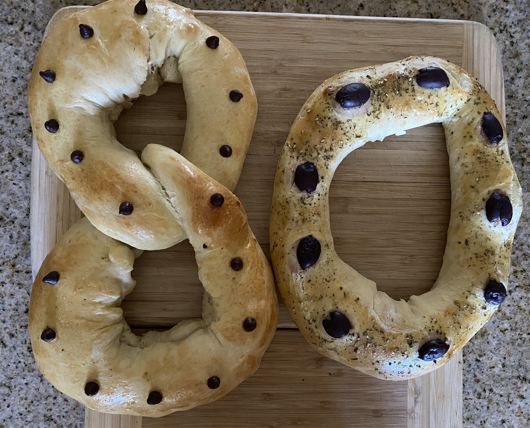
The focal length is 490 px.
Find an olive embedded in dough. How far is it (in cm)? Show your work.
Pixel: (432, 78)
Edge pixels: (416, 76), (448, 79)
Apparent span = sqrt((448 - 416)**2 + (79 - 76)**2) = 32 px
Real span ~ 2.3 cm
Distance from the camera = focal length * real span / apparent span = 490 * 2.3 / 32 = 35.2 cm
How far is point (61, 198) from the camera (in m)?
0.365
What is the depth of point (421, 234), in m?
0.374
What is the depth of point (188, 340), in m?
0.338
